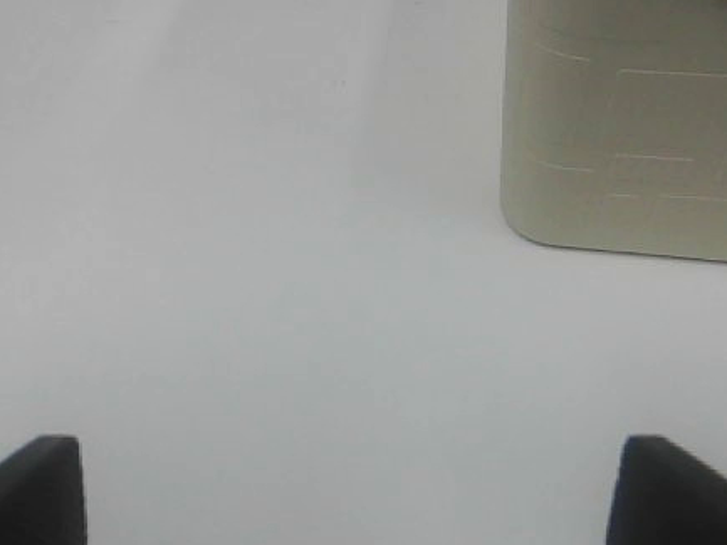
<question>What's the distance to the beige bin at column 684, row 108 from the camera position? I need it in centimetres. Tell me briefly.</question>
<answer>The depth is 37.4 cm.</answer>
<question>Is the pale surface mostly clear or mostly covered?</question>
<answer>The pale surface is mostly clear.</answer>
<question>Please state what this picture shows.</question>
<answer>The picture shows a mostly empty white surface with part of a beige, rounded-cornered container at the upper right and two dark gripper fingertips at the lower corners.</answer>
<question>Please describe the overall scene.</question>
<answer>A plain, pale surface fills most of the view. A beige or khaki object resembling a bin, with rounded corners and faint horizontal lines, extends out of the frame at the upper right. Two dark gripper fingers are visible at the bottom left and bottom right, with nothing between them.</answer>
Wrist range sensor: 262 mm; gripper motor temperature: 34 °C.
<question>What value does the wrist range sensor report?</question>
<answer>262 mm</answer>
